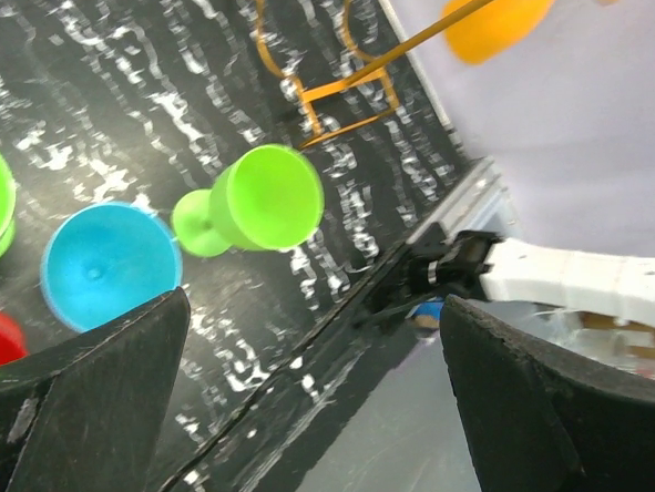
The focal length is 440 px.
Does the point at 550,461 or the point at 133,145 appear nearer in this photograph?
the point at 550,461

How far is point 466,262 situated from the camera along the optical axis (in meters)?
0.527

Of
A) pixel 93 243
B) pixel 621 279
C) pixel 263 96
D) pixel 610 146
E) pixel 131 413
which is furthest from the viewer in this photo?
pixel 610 146

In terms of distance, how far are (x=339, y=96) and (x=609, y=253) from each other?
21.06 inches

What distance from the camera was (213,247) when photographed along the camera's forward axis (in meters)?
0.475

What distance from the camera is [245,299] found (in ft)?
1.628

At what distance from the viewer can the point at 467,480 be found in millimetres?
694

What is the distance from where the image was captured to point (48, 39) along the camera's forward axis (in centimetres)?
39.9

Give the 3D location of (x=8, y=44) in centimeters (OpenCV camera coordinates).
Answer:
(-28.9, -18.2, 38.0)

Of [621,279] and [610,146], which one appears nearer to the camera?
[621,279]

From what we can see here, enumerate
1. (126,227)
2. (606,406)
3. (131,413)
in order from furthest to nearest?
1. (126,227)
2. (131,413)
3. (606,406)

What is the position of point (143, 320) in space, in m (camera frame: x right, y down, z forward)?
(-0.047, 0.019, 0.110)

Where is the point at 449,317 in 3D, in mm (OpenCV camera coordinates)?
(38, 22, 136)

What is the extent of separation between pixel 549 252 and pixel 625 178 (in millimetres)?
278

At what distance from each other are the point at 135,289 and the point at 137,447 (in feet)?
0.820

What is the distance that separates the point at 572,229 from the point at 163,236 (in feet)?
2.366

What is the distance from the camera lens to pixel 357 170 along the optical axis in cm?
60.9

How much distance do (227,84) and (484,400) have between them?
1.580 ft

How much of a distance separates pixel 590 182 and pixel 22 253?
76.6cm

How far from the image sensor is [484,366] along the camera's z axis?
0.352 feet

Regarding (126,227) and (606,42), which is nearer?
(126,227)

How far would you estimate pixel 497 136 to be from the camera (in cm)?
74.8

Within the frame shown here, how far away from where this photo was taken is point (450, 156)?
732 mm
